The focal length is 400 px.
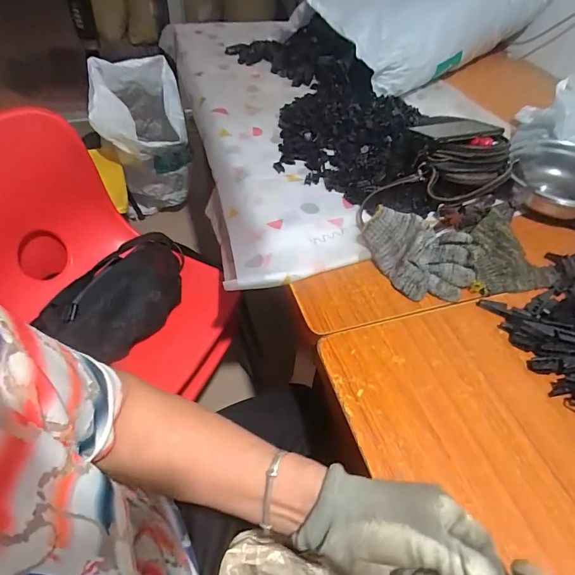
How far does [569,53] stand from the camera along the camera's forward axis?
3.683 feet

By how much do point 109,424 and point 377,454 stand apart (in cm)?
26.1

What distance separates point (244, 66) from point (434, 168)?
0.590 metres

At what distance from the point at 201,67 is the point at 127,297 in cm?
68.2

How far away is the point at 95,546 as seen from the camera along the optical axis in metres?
0.233

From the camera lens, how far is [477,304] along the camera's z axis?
54.5 centimetres

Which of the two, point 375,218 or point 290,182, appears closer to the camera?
point 375,218

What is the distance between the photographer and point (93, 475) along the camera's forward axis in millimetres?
253

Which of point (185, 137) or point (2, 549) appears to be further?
point (185, 137)

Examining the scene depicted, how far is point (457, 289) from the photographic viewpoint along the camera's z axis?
55.0cm

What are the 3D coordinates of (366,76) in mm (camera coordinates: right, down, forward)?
(176, -470, 881)

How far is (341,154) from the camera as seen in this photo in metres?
0.763

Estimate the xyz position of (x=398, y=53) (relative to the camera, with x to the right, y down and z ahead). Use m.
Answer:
(0.250, -0.526, 0.889)

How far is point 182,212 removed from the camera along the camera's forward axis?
153.0 centimetres

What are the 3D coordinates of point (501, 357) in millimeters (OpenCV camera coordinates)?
(266, 87, 492)

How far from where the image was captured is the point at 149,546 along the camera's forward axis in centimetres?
34.5

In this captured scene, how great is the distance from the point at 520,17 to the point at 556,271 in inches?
36.64

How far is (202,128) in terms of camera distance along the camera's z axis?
86.5 cm

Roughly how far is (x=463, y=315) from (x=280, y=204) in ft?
1.053

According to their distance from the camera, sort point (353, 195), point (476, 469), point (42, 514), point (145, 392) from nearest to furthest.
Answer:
point (42, 514) < point (145, 392) < point (476, 469) < point (353, 195)

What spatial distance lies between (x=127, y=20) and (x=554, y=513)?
9.409ft

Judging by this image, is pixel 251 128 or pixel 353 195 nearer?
pixel 353 195

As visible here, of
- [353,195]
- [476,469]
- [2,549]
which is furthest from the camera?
[353,195]
